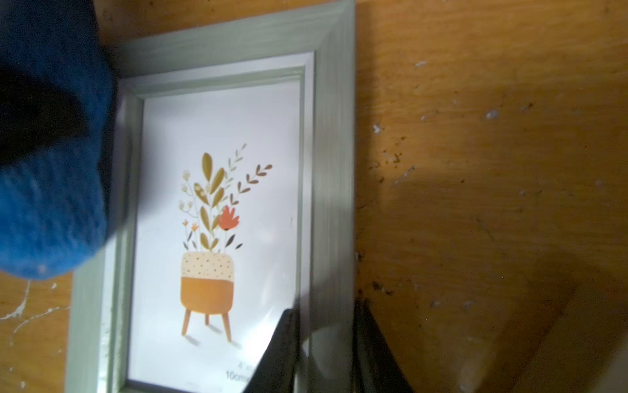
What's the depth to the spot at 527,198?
8.6 centimetres.
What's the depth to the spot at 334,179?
8.8 centimetres.
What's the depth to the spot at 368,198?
10.0 centimetres.
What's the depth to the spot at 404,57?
10.0 centimetres.
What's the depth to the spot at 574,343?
7.7 centimetres.
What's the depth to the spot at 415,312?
9.2 centimetres.
